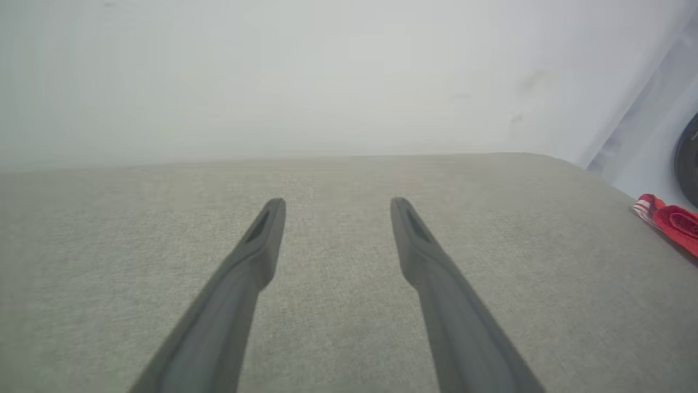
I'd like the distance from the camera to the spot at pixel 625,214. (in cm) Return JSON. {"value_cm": 36.7}
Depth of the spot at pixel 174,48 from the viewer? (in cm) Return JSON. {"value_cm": 39.0}
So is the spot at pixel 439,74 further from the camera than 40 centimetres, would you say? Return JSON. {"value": true}
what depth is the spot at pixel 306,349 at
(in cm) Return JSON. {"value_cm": 16.4}
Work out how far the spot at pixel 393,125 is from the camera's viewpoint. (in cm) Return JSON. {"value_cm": 58.4}
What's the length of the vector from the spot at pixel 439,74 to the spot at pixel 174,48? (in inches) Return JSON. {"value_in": 18.8}
